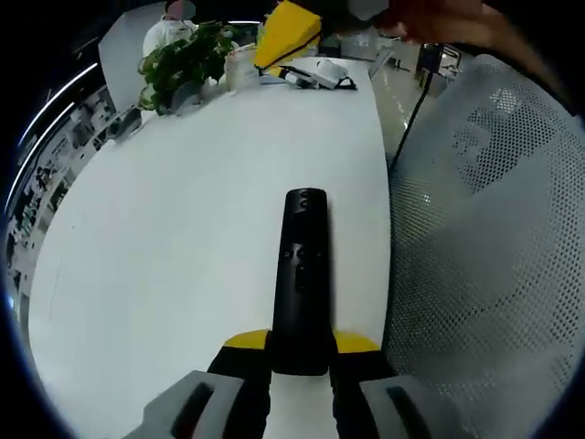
Which of pixel (328, 73) and pixel (278, 372) is the camera farther from? Reply in plain English.
It's pixel (328, 73).
what is distance between pixel (317, 140) and pixel (288, 238)
(Unit: inches) Reply in plain English.
6.9 inches or so.
What distance is pixel (288, 238) from the camera at? (Unit: inches) Reply in plain English.
It's 5.1 inches away.
